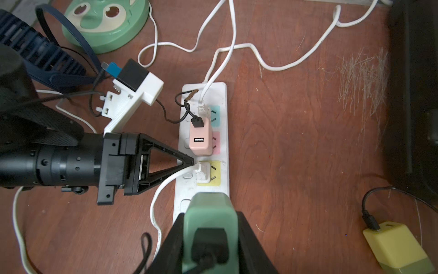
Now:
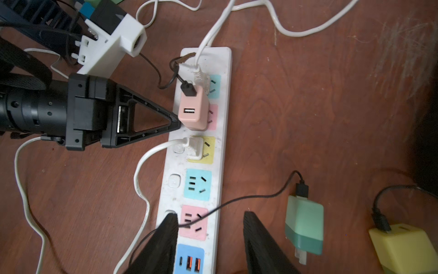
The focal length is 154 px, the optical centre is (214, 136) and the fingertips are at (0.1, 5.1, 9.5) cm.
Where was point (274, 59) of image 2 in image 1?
[262, 89]
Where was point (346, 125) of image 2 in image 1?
[328, 141]
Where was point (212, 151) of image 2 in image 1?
[219, 173]
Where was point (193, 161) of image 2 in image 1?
[202, 184]
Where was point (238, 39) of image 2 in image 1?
[229, 74]
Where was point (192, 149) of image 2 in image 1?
[202, 173]
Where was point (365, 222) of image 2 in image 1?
[359, 224]
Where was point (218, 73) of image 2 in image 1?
[217, 104]
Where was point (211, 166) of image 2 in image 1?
[219, 187]
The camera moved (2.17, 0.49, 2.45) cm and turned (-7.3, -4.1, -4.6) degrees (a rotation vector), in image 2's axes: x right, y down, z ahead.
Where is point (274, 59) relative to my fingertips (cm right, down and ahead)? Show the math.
Same point in image 1: (262, 89)
Lens distortion: small, but non-square pixels can throw off triangulation
Depth ≈ 23.7 cm
Right of the camera ≈ 9.4 cm
Down from the camera ≈ -11.0 cm
Offset = (right, down, depth) - fingertips = (9.4, -11.0, 23.7) - (0.1, 5.1, 9.5) = (9.3, -16.1, 14.2) cm
Would closing now pinch that exact spot? no
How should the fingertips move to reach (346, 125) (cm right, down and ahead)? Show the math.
Same point in image 1: (328, 141)
Lens distortion: small
With the camera's turn undone = (328, 141) rotated by (7.3, 4.1, 4.6) degrees = (346, 131)
Parallax in y = 131 - 125 = 6 px, too small to triangulate
Depth ≈ 20.3 cm
Right of the camera ≈ 17.6 cm
Down from the camera ≈ -1.3 cm
Offset = (right, down, depth) - fingertips = (17.6, -1.3, 20.3) - (0.1, 5.1, 9.5) = (17.5, -6.4, 10.8) cm
Would closing now pinch that exact spot? no
